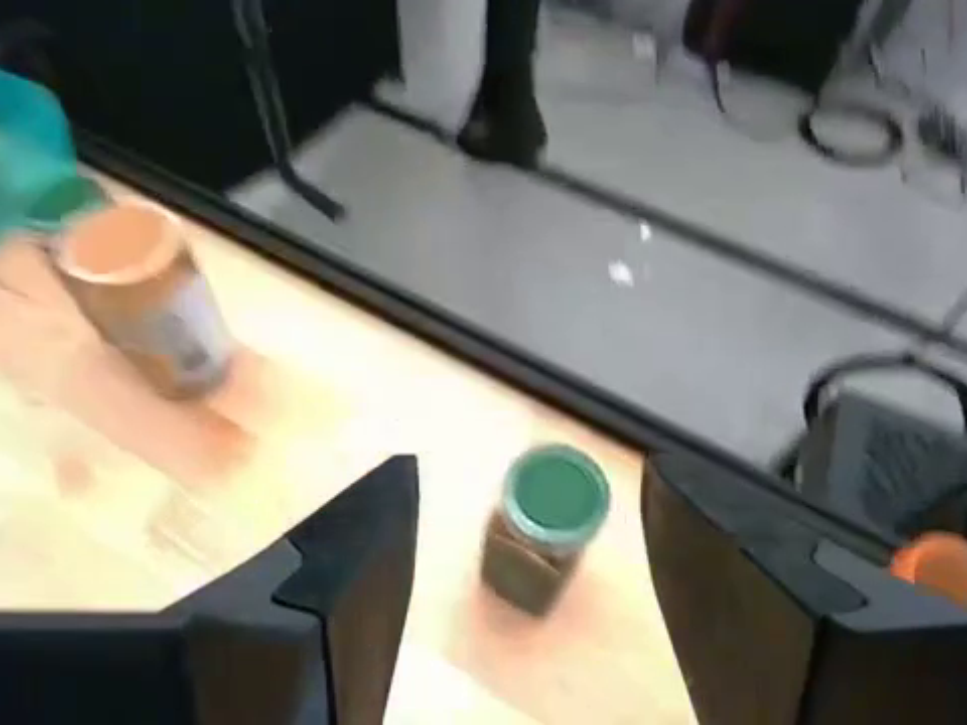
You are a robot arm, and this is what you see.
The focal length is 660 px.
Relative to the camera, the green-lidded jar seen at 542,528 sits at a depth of two hundred fifty-eight millimetres.
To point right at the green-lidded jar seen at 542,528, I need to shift nineteen millimetres to the right and ninety-five millimetres down.
